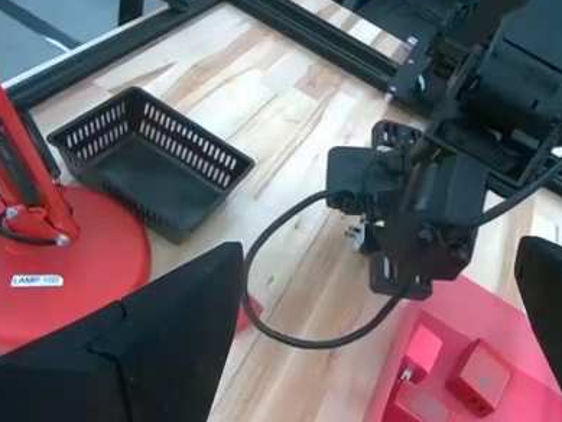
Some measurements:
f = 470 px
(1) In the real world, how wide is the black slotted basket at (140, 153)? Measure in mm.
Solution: 154 millimetres
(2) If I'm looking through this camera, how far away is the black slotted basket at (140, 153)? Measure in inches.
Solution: 19.6 inches or so.
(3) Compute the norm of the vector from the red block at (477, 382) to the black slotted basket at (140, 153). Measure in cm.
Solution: It's about 41.0 centimetres.
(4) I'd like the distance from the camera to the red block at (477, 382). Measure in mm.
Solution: The red block at (477, 382) sits about 437 millimetres away.
